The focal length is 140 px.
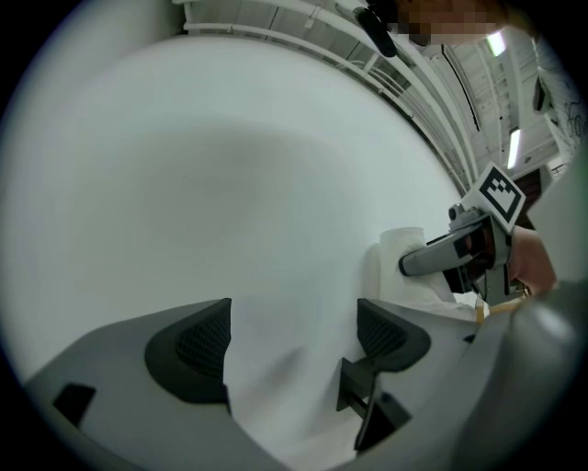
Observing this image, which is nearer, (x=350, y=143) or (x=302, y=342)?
(x=302, y=342)

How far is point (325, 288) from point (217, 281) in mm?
111

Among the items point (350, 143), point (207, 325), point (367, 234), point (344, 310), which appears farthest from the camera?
point (350, 143)

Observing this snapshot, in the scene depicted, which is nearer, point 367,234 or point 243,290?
point 243,290

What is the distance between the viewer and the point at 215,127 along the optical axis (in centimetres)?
14.8

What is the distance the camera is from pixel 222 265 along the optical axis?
0.381ft

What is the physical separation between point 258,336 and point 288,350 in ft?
0.117

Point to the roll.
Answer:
(394,262)

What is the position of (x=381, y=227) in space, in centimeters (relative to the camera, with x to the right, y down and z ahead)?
(14.7, -1.2, 21.4)

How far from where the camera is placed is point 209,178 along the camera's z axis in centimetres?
13.0

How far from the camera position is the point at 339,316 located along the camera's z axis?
14.5 centimetres

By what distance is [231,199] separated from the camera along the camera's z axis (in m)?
0.135

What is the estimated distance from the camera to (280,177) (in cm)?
16.4

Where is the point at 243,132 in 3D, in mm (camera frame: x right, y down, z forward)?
(-71, -142, 162)

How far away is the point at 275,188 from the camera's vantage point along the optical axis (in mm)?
157

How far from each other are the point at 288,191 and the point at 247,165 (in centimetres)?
5.9

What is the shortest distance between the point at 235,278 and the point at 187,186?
0.107 meters

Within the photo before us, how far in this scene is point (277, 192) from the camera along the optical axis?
0.157 metres
